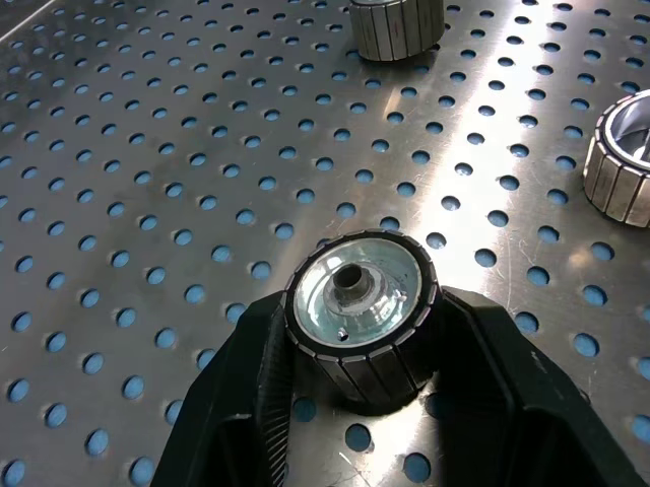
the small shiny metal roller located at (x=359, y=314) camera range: 9.0 centimeters
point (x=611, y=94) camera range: 15.0 centimeters
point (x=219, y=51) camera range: 19.4 centimeters
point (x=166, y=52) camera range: 20.0 centimeters
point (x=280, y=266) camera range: 12.7 centimeters
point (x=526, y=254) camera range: 11.9 centimeters
